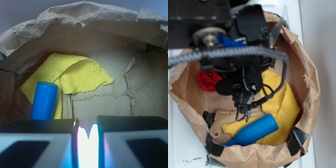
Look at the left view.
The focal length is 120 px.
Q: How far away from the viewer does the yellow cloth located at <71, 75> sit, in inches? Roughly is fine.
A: Roughly 8 in from the viewpoint.
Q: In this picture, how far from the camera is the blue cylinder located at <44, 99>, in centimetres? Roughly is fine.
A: Roughly 18 cm from the viewpoint.
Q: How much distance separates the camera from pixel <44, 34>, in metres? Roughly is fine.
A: 0.15 m.
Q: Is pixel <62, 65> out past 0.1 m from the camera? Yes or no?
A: Yes.
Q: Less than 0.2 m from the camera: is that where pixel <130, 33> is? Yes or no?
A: Yes.
